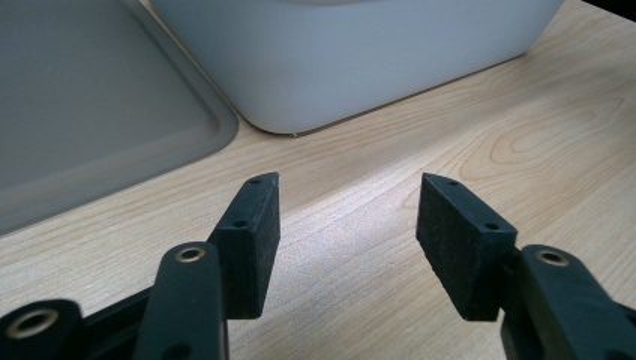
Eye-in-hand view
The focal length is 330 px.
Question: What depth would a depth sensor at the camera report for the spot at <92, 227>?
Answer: 137 mm

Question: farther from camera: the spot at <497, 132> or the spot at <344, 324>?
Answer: the spot at <497, 132>

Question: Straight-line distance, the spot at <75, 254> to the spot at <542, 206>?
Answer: 226 mm

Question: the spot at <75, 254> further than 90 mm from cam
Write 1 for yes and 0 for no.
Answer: 1

